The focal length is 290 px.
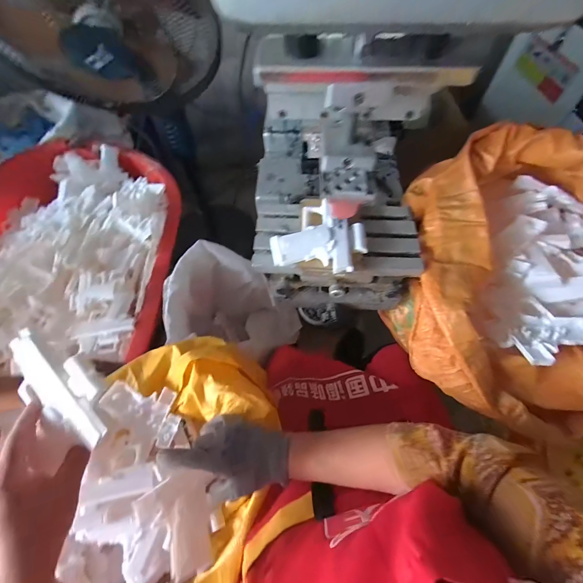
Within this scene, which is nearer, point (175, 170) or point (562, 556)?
point (562, 556)

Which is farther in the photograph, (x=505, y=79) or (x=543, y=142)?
(x=505, y=79)

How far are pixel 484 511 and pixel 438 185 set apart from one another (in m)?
0.410

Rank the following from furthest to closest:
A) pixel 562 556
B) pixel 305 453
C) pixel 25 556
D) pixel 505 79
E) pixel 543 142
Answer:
pixel 505 79
pixel 543 142
pixel 305 453
pixel 25 556
pixel 562 556

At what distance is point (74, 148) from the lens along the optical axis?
37.20 inches

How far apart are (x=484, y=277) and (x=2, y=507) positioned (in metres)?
0.561

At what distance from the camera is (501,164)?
0.434 metres

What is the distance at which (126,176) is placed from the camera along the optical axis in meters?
0.961

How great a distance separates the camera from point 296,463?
1.139ft

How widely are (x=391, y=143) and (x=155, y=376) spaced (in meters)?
0.704

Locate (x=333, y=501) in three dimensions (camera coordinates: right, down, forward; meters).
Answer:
(0.049, 0.248, 0.343)

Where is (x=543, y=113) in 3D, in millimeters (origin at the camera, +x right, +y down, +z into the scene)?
(836, -589, 966)

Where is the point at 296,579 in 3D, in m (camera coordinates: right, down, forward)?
(0.004, 0.241, 0.244)

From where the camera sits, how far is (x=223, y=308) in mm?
919

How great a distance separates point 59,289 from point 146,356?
0.379 metres

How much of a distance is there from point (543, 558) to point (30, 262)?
3.315 feet

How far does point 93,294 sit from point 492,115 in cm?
153.7

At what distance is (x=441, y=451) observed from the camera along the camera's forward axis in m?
0.282

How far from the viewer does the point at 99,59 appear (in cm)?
60.2

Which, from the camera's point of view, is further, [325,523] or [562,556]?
[325,523]

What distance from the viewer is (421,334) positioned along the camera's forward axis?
0.408 metres

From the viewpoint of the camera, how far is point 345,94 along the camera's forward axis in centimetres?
27.9

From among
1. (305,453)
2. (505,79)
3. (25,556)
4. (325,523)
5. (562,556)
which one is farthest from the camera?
(505,79)
